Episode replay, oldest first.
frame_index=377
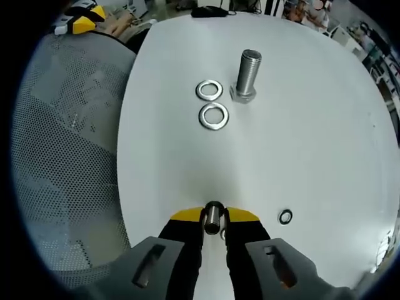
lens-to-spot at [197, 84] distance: 16.8 cm
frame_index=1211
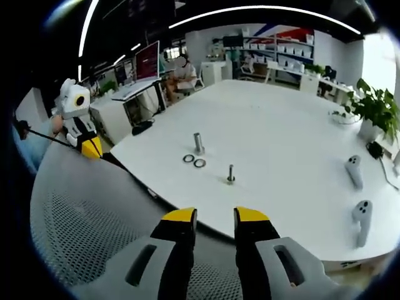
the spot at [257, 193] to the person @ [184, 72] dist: 264.5 cm
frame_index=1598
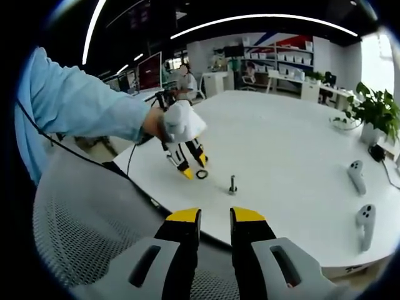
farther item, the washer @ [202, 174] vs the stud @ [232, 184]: the washer
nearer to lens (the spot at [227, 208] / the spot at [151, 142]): the spot at [227, 208]
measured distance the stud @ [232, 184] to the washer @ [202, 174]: 11.4 cm
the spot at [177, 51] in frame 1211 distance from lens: 442.5 cm
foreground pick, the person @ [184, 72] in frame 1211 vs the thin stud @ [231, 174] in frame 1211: the thin stud
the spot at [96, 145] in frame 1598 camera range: 273.0 cm
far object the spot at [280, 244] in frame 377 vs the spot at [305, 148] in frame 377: the spot at [305, 148] in frame 377
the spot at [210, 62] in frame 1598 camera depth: 494.8 cm
